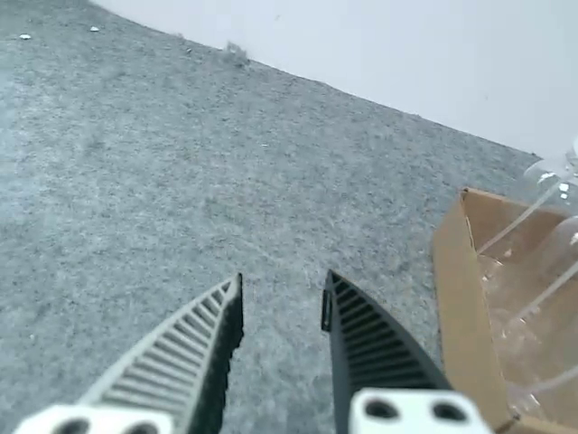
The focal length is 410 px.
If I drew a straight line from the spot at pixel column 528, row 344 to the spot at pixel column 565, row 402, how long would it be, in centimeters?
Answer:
4 centimetres
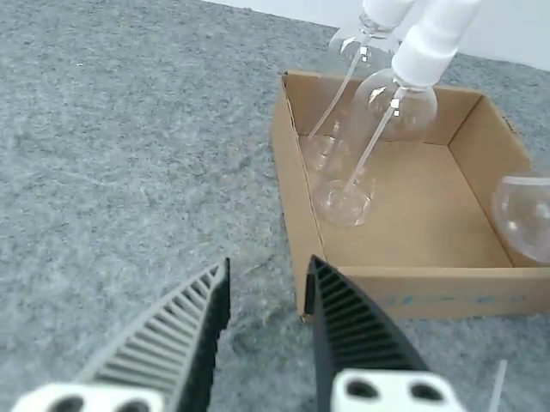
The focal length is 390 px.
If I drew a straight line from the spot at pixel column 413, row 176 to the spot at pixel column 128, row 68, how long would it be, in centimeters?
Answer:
24 centimetres
